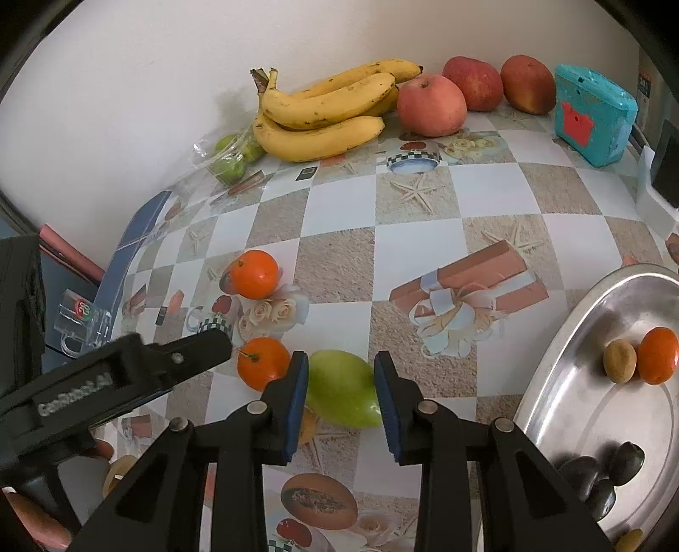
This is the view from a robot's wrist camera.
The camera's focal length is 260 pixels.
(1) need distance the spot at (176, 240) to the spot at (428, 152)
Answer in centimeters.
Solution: ~34.5 cm
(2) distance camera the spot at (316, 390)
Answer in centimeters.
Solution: ~12.0 cm
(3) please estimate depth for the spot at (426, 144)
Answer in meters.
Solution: ~0.219 m
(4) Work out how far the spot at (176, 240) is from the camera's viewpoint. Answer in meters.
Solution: ~0.322 m
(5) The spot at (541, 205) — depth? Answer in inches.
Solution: ~5.8 in
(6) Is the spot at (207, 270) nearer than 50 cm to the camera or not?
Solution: Yes
